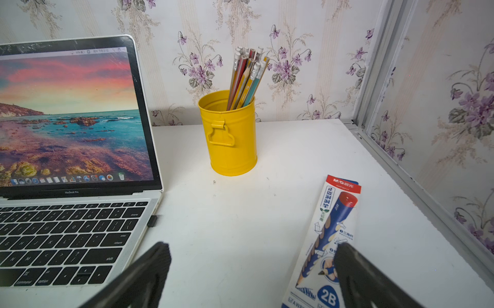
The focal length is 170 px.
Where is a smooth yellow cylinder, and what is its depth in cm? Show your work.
Pixel: (229, 126)
Endpoints: (204, 134), (255, 132)
Size in the image = √((255 - 204)² + (134 - 132)²) = 51 px
Actual size ≈ 8.0 cm
Depth = focal length · actual size / size in the image = 170 · 8.0 / 51 = 26.7 cm
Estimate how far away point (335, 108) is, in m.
0.48
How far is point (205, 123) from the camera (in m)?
0.27
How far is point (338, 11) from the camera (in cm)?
37.2
